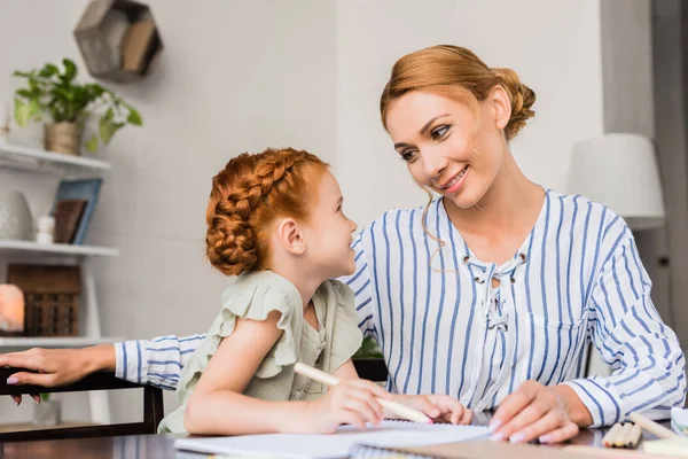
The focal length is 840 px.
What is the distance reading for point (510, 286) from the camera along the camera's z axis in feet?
4.92

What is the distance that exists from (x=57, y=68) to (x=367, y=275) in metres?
1.89

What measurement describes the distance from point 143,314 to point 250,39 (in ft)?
4.73

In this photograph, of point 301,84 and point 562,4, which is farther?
point 301,84

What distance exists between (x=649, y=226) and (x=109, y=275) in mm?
2138

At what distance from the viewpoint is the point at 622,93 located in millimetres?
3582

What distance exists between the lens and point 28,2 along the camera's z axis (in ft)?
10.2

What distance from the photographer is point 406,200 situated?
4.10m

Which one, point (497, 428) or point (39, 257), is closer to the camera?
point (497, 428)

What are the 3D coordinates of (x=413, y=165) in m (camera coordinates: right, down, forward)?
(0.12, -0.11, 1.50)

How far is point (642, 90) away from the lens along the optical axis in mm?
3689

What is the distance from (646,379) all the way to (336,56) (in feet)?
11.6

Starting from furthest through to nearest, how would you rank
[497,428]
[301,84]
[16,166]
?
1. [301,84]
2. [16,166]
3. [497,428]

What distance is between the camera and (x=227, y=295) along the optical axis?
3.81ft

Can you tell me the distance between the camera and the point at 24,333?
2.82 metres

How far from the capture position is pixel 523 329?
4.89 ft

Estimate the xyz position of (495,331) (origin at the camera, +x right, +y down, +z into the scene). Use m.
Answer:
(0.27, 0.18, 1.50)

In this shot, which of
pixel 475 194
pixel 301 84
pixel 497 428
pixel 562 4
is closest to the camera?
pixel 497 428

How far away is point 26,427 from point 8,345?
0.29 m

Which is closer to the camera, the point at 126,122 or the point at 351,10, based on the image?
the point at 126,122

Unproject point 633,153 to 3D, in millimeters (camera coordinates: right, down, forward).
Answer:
(1065, -281, 3076)

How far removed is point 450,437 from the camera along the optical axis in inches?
33.1

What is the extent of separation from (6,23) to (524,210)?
224 centimetres
